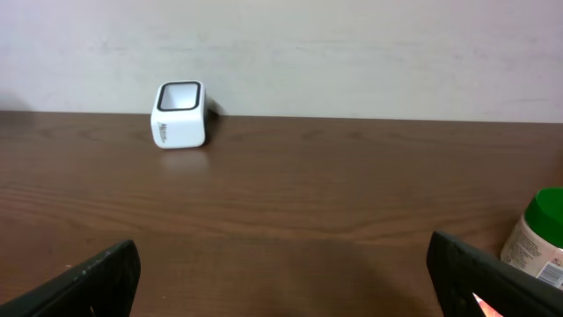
What is the projected distance from the fingertips to the green cap along the approach direction?
Options: 131mm | 215mm
=> 131mm
State the lateral offset of the green cap with respect to the gripper tips.
Options: 226mm to the left | 226mm to the right
=> 226mm to the right
